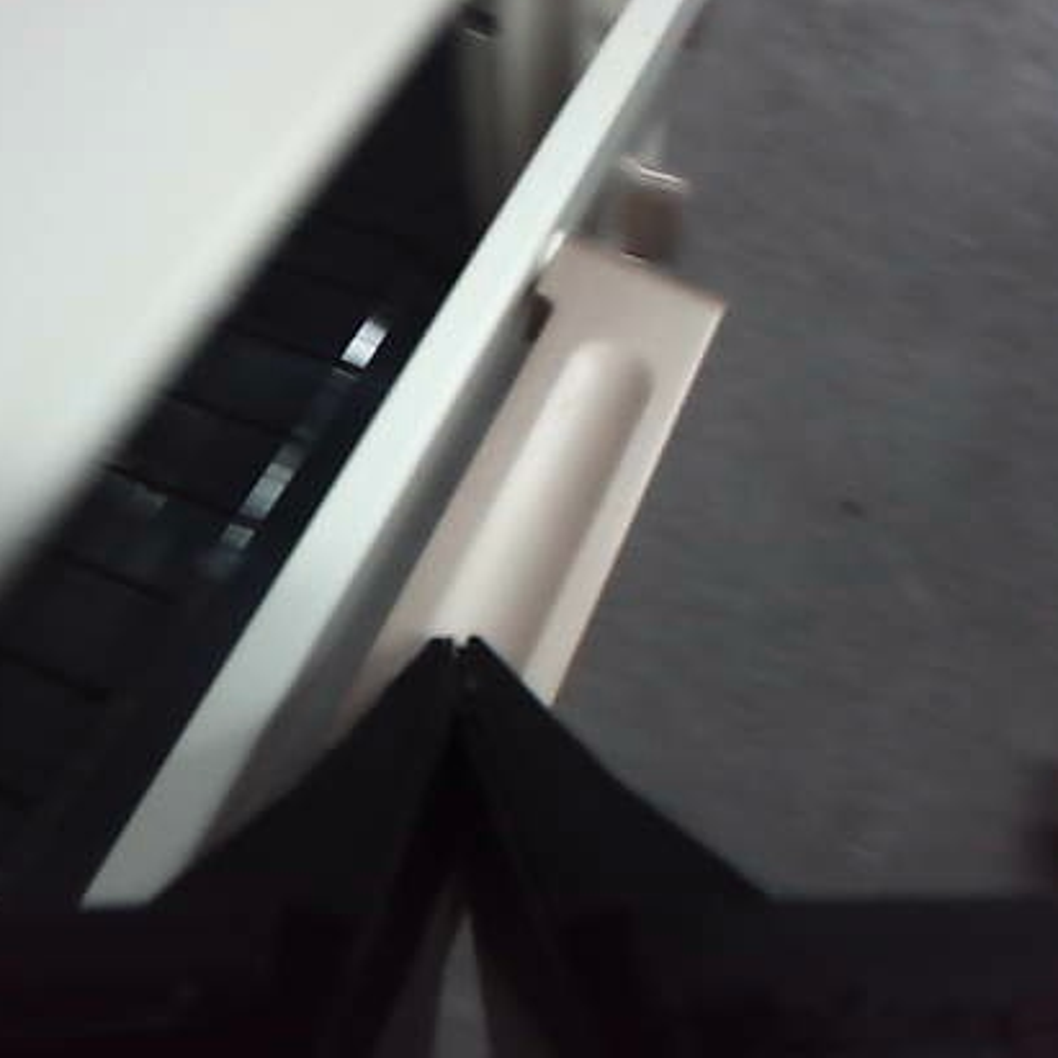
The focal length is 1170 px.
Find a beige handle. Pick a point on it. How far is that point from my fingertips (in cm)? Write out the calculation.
Where the fingertips would meet: pixel (463, 723), depth ≈ 12.3 cm
Beige handle: pixel (513, 570), depth ≈ 15.5 cm
Forward = object depth - fingertip depth = 15.5 - 12.3 = 3.2 cm
Right of the fingertips ≈ 0.7 cm
Down from the fingertips ≈ -1.3 cm
Total distance = √(forward² + right² + down²) = √(3.2² + 0.7² + (-1.3)²) = 3.5 cm
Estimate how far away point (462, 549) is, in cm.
15.6
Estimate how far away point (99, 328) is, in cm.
14.3
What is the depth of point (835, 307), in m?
0.386
